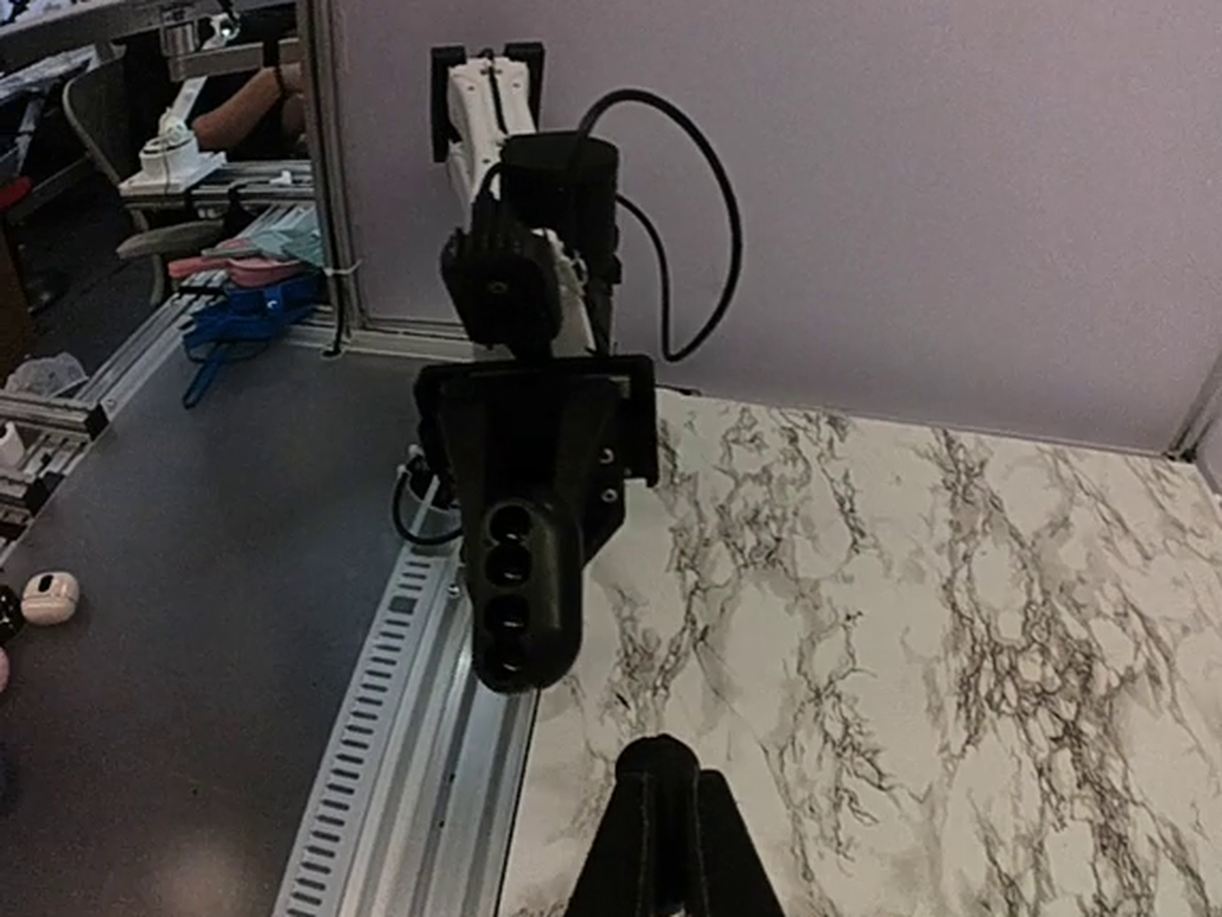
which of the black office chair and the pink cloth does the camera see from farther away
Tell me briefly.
The black office chair sits farther back.
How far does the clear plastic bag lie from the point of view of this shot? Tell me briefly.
Looks like 1810 mm.
